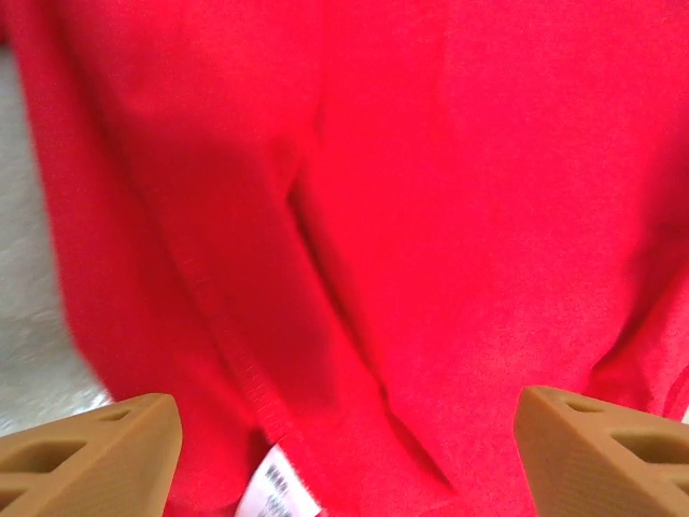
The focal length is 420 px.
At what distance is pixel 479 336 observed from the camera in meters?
0.165

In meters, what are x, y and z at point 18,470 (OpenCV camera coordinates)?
(-0.053, 0.035, 0.069)

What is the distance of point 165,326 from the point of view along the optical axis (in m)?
0.119

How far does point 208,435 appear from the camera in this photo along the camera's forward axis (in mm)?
125

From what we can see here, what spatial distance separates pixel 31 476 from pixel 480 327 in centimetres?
14.4

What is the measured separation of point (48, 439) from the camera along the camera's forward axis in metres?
0.072

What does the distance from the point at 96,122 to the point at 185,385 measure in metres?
0.076

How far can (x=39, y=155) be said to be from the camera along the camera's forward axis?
10.2 cm

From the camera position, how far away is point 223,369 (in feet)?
0.413

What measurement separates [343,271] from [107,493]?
0.290 feet

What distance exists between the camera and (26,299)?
0.109 m

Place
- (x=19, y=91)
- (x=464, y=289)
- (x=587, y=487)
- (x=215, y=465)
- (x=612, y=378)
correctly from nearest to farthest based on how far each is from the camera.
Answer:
1. (x=587, y=487)
2. (x=19, y=91)
3. (x=215, y=465)
4. (x=464, y=289)
5. (x=612, y=378)

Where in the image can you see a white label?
(282,487)

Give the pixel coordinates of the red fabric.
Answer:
(431, 194)

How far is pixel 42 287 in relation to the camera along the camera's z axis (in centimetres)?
11.0

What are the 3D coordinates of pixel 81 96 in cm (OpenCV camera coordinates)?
(-6.5, -4.0, 10.5)

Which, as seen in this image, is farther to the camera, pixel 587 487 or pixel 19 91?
pixel 19 91

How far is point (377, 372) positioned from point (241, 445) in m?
0.050
